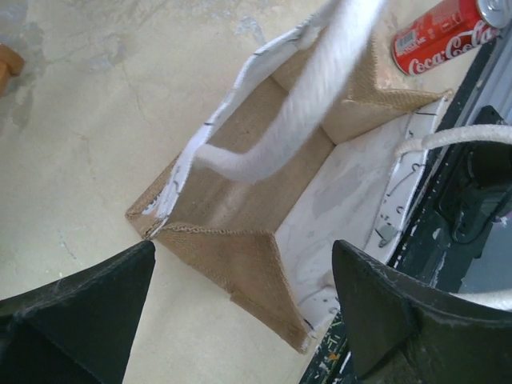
the bag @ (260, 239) along-axis distance ahead of gripper: 1.8cm.
TCP lateral offset to the bag: Right by 0.8cm.
